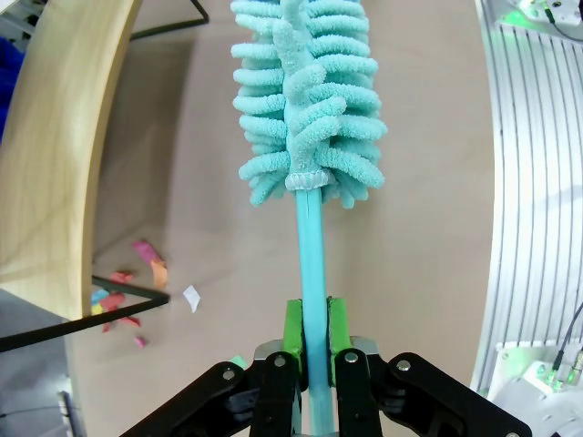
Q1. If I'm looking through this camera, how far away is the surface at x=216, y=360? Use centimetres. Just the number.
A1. 39.6

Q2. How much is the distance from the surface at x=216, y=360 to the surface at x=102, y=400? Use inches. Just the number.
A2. 9.9

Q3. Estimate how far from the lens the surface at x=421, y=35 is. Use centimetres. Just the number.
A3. 36.2

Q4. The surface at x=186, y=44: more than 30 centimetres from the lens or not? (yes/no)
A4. yes

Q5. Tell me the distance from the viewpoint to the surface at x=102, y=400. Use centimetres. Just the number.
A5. 43.2

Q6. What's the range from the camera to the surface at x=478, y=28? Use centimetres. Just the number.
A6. 34.7

